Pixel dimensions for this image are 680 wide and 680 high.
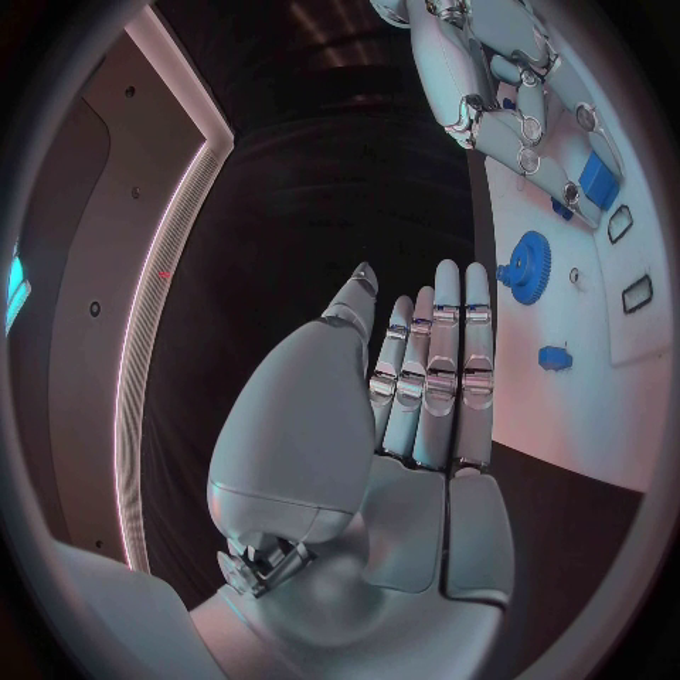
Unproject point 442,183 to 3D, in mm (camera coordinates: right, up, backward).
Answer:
(368, 468, -570)

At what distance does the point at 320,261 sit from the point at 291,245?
0.423 ft

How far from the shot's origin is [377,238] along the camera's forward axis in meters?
0.57

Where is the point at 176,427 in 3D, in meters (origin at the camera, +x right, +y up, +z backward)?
(-0.698, -0.289, -0.587)

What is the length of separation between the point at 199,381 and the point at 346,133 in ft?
3.43

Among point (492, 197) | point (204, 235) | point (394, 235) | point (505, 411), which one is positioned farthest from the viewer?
point (204, 235)

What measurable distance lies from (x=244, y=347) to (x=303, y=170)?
2.031 feet

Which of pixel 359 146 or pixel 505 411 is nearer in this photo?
pixel 505 411

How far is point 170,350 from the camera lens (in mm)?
648

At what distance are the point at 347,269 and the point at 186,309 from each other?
0.71 meters

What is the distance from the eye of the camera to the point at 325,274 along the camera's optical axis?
0.59m

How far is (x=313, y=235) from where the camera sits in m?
0.62

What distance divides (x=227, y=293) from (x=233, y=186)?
1.648 feet

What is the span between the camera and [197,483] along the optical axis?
54.1 cm

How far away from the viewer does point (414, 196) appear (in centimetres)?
57.8

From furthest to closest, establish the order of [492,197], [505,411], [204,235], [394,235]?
[204,235]
[394,235]
[492,197]
[505,411]

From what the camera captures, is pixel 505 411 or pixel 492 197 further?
pixel 492 197

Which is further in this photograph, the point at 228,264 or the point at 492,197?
the point at 228,264

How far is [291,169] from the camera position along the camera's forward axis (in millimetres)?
694

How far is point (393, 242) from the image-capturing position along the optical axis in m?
0.56

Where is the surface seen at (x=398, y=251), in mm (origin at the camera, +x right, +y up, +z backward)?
(168, 219, -553)

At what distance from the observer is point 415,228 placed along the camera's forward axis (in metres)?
0.56

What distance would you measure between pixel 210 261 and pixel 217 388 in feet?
1.45
